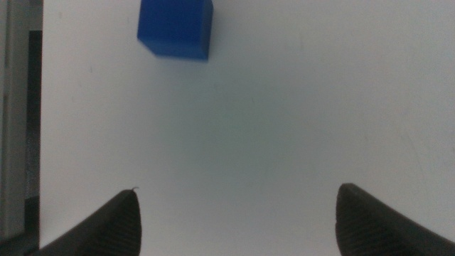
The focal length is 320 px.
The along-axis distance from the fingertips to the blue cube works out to 15.8 centimeters.
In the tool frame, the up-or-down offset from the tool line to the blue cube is 5.0 centimeters up.
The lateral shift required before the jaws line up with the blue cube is 4.4 centimeters to the left.
